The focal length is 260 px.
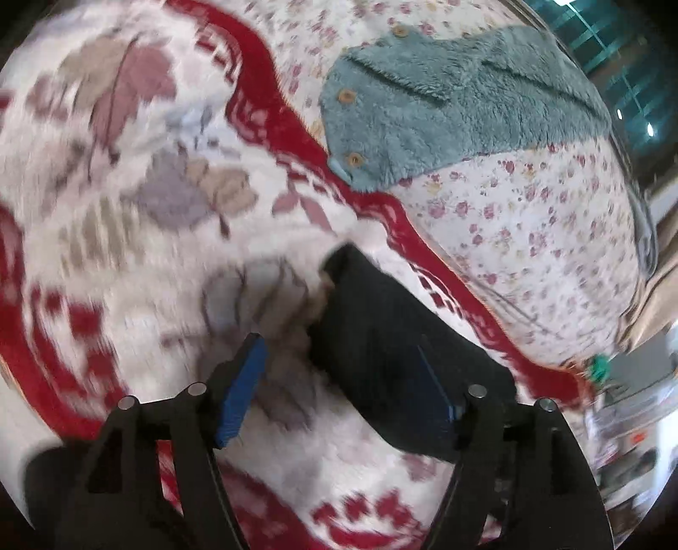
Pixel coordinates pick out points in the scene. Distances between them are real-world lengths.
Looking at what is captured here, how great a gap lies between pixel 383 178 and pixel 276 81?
0.250 metres

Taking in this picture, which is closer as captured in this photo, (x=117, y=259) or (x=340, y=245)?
(x=117, y=259)

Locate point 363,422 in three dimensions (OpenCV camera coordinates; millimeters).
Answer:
(22, 117, 185)

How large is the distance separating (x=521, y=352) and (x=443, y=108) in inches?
23.29

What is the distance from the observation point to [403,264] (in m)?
0.335

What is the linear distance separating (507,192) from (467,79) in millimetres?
230

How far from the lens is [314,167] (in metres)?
0.347

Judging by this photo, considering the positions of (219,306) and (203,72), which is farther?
(203,72)

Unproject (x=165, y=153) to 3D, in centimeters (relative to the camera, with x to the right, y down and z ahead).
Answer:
(-18.0, -13.0, 20.9)

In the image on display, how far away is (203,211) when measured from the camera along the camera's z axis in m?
0.200

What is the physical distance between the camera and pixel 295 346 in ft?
0.596

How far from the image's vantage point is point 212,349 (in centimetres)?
15.1

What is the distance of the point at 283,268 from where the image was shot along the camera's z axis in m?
0.215

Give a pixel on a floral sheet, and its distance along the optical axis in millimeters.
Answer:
(530, 220), 427 millimeters

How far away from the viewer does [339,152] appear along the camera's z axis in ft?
1.309

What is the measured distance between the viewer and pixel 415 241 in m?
0.428

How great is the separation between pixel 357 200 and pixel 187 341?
301mm

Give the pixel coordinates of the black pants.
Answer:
(382, 347)

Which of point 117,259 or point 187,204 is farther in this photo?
point 187,204
